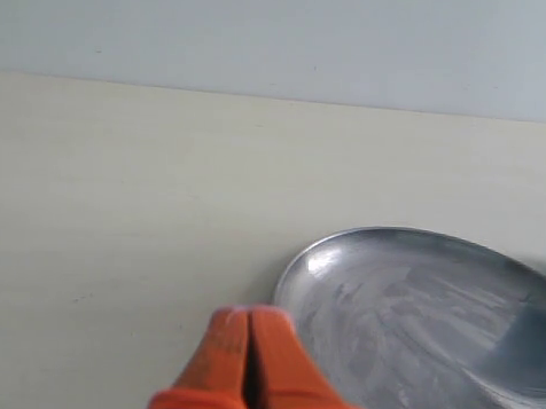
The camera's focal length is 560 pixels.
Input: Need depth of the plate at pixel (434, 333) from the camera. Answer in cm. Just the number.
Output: 38.9
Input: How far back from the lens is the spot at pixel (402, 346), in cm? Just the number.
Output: 37.3
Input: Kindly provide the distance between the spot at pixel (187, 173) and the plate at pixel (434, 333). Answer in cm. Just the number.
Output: 25.1
